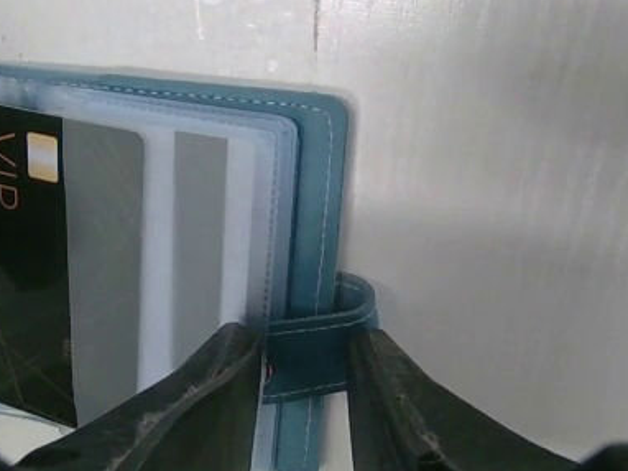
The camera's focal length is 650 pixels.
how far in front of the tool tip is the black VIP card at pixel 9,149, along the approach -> Around 1.5 inches forward.
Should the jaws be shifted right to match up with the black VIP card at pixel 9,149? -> no
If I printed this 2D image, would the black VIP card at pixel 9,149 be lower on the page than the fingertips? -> No.
